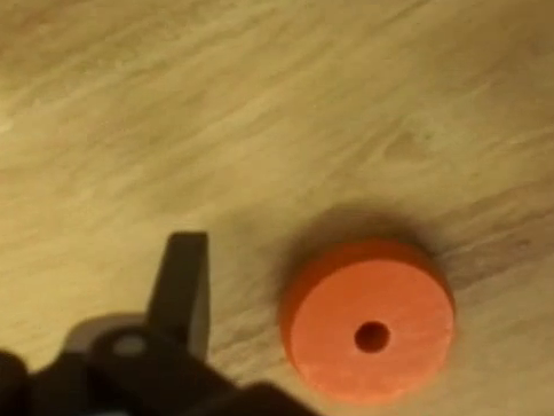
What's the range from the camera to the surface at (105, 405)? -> approx. 111 millimeters
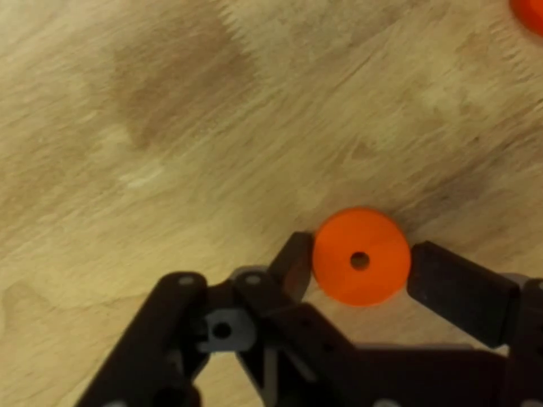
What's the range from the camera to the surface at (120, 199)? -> approx. 170 millimeters
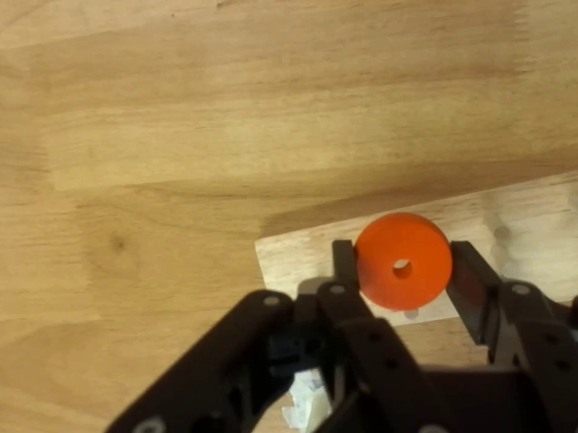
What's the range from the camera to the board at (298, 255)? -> approx. 212 millimeters
